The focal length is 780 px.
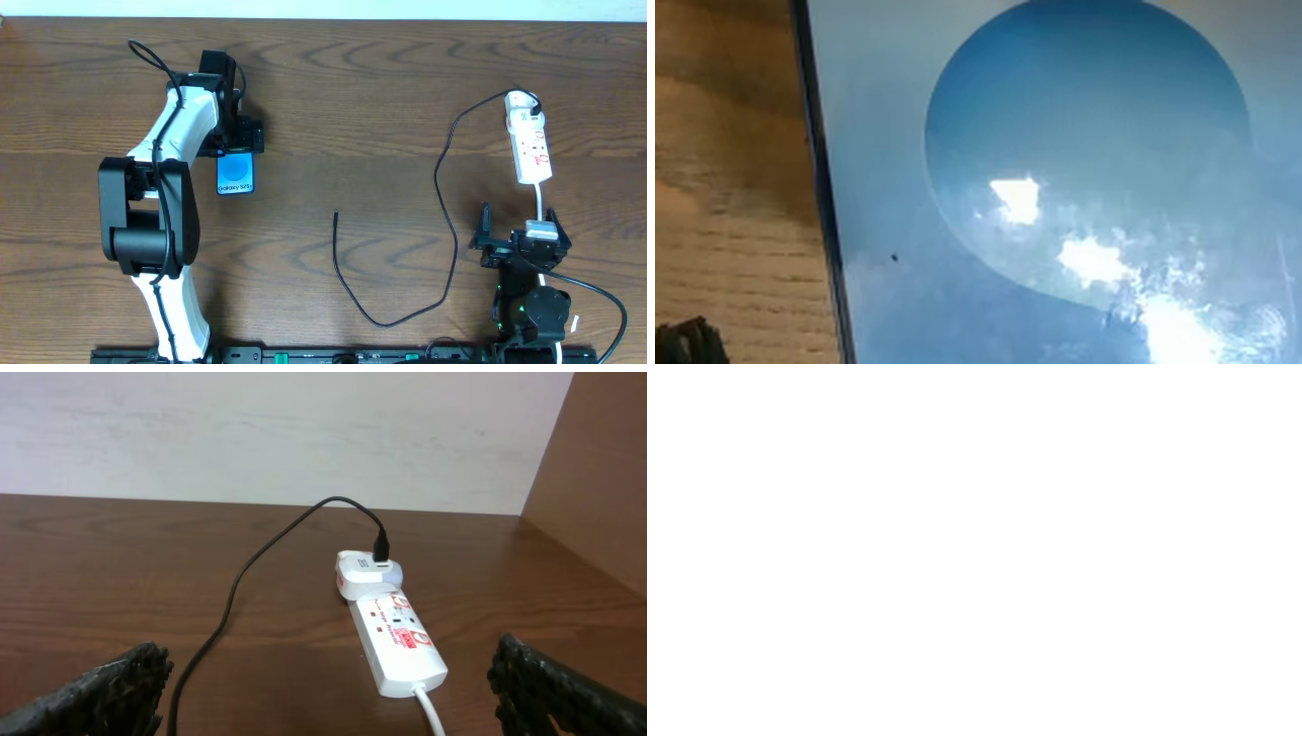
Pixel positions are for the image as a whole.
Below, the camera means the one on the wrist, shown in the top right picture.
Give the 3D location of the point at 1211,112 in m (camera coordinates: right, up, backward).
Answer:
(0.030, 0.009, -0.098)

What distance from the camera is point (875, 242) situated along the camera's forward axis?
0.379 feet

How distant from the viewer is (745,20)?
0.369 feet

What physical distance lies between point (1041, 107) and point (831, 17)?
0.029 meters

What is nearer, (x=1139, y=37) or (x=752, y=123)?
(x=1139, y=37)

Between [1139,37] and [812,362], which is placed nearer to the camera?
[1139,37]

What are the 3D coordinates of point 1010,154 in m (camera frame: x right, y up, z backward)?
(0.005, 0.004, -0.106)

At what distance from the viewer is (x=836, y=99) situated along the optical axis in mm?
107

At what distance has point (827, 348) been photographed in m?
0.135

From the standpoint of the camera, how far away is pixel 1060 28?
97 millimetres

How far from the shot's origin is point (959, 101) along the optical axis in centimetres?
10.4

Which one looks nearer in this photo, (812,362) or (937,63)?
(937,63)

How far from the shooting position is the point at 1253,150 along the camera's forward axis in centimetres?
10.0

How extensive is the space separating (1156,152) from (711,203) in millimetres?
68

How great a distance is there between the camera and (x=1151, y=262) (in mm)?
109
